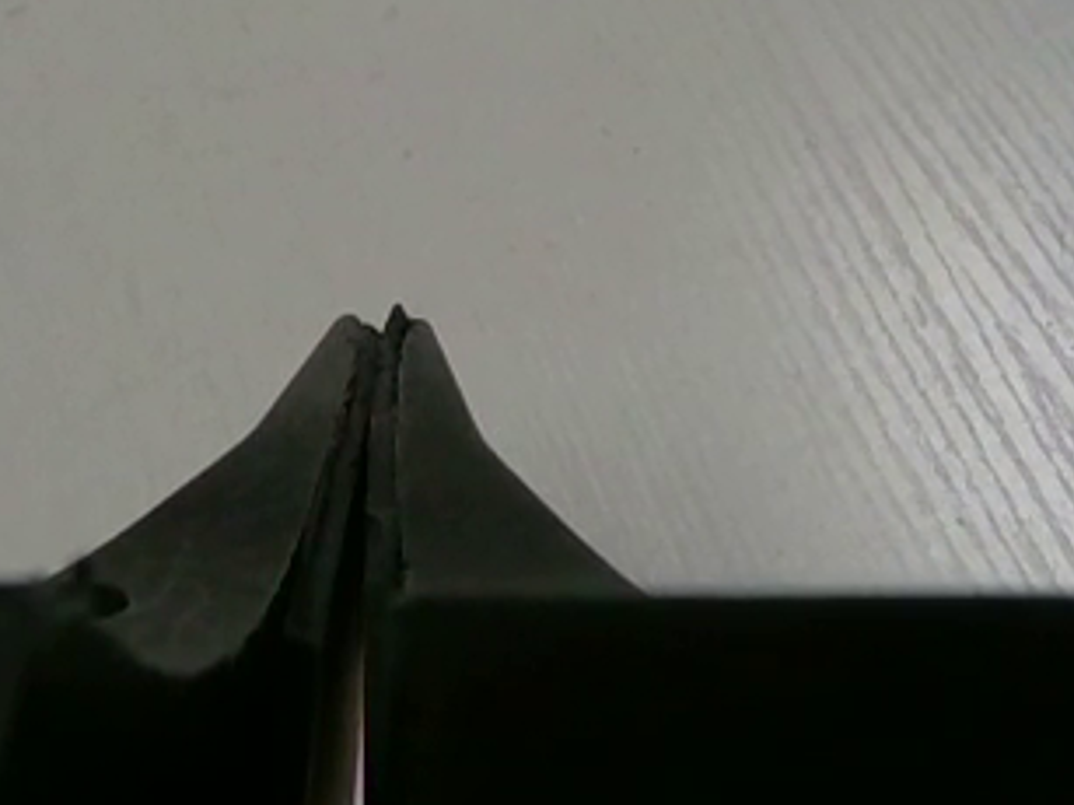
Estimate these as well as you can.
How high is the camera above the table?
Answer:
It's 30.5 centimeters up.
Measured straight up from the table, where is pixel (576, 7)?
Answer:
Its height is 0.0 centimeters.
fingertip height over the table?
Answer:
I'd estimate 16.9 centimeters.
